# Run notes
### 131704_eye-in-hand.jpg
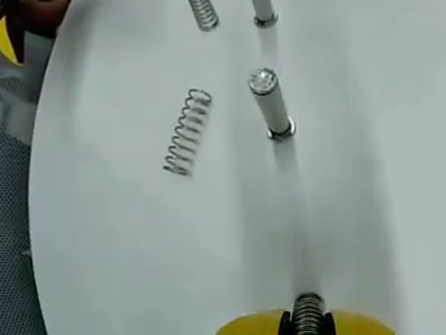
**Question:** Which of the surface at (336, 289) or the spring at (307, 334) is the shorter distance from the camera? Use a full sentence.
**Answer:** Comparing how far the surface at (336, 289) and the spring at (307, 334) are from the camera, the nearer is the spring at (307, 334).

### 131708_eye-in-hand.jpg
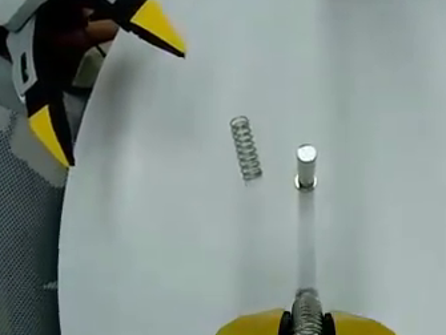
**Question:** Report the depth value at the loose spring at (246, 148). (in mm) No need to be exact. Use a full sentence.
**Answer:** The camera depth at the loose spring at (246, 148) is 232 millimetres.

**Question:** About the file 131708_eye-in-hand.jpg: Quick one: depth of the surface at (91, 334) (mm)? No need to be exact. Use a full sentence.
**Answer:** Seen from the camera, the surface at (91, 334) lies at a depth of 213 millimetres.

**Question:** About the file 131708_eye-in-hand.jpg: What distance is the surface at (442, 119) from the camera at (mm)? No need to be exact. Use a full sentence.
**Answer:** The distance between the lens and the surface at (442, 119) is 196 millimetres.

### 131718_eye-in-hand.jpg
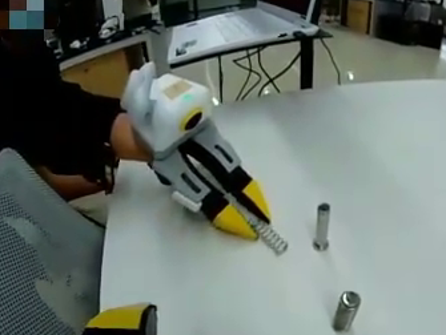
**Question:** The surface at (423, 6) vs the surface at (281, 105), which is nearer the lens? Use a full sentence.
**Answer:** For the surface at (423, 6) versus the surface at (281, 105), closer to the camera is the surface at (281, 105).

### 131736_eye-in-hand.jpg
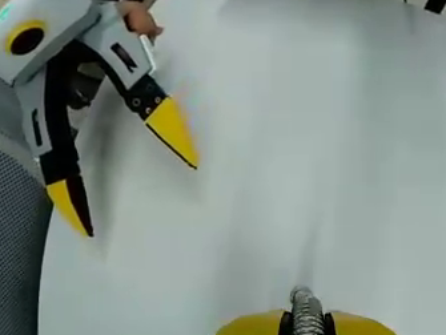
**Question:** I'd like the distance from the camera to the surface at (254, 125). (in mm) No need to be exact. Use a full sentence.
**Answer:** In this image, the depth of the surface at (254, 125) is roughly 241 millimetres.

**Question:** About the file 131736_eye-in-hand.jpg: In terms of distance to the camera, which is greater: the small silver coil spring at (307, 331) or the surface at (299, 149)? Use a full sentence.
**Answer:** From the camera's viewpoint, the farther of the small silver coil spring at (307, 331) and the surface at (299, 149) is the surface at (299, 149).

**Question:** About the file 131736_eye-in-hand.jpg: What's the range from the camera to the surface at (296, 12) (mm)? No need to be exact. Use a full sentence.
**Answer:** The camera depth at the surface at (296, 12) is 293 millimetres.

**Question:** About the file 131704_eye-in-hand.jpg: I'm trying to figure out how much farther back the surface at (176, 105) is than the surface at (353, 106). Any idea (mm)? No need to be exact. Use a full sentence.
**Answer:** The surface at (176, 105) sits deeper in the scene than the surface at (353, 106), by 38 millimetres.

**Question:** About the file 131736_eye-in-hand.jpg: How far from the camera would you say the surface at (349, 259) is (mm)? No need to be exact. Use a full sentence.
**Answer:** Measured from the camera, the surface at (349, 259) is 187 millimetres away.

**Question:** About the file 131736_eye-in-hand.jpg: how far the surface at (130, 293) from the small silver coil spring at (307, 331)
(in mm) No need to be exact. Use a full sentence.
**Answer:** Going straight from the surface at (130, 293) to the small silver coil spring at (307, 331) covers 164 millimetres.

